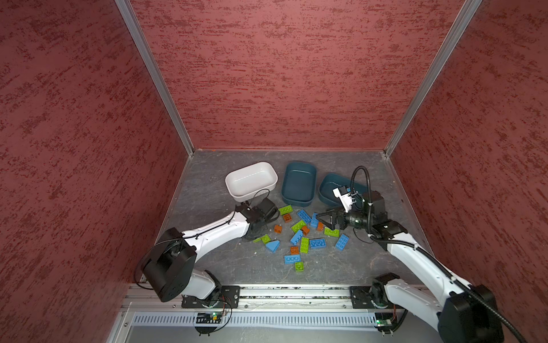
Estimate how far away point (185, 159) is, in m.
1.25
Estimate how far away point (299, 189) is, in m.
1.04
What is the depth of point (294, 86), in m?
0.97
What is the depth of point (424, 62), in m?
0.90
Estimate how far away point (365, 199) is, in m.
0.65
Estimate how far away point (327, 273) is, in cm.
81.0
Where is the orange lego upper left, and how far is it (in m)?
(287, 217), 0.957 m
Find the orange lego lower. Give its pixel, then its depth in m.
(294, 251), 0.848 m
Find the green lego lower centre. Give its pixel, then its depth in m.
(304, 244), 0.875 m
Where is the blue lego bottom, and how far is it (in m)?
(288, 259), 0.835 m
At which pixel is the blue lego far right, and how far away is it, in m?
(342, 241), 0.876 m
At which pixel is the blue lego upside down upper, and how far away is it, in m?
(307, 219), 0.946 m
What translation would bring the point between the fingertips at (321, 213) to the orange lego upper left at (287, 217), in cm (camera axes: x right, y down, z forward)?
-12.4, 5.4, 16.4
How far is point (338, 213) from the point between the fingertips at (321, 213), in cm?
9.9
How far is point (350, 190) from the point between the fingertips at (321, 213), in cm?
15.1
